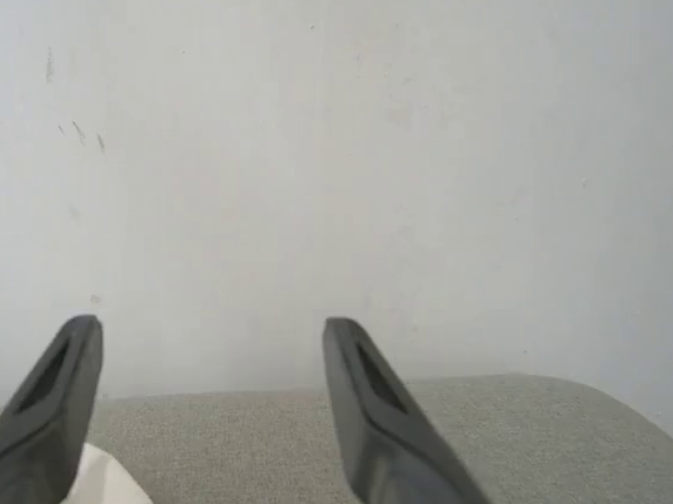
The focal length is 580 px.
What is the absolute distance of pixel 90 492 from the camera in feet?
0.858

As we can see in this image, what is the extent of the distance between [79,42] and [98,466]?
35.3 centimetres

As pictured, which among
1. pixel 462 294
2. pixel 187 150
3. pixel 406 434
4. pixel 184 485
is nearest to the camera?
pixel 406 434

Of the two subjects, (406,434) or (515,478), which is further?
(515,478)

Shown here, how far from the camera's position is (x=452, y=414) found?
46.2 cm

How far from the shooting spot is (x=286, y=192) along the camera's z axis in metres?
0.536

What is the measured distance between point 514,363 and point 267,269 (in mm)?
275

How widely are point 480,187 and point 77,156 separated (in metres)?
0.366

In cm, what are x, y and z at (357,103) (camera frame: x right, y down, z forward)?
(1.5, -12.8, 52.3)

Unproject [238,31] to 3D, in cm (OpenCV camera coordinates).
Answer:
(-8.3, -18.5, 48.4)

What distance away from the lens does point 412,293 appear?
1.952 feet

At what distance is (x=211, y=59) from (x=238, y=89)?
0.034m

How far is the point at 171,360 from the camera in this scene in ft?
1.872

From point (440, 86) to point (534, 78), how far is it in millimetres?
81

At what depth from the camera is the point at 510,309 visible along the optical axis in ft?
2.031

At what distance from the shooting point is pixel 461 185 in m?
0.565

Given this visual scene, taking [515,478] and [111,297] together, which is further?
[111,297]

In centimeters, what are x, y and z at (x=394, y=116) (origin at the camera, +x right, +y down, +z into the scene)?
(4.7, -11.8, 53.3)

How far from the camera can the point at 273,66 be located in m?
0.498

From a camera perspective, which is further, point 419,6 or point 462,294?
point 462,294

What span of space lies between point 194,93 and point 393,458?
0.460 metres

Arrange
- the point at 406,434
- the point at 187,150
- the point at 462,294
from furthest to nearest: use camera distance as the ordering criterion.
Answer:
the point at 462,294, the point at 187,150, the point at 406,434

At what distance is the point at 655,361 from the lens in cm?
67.0
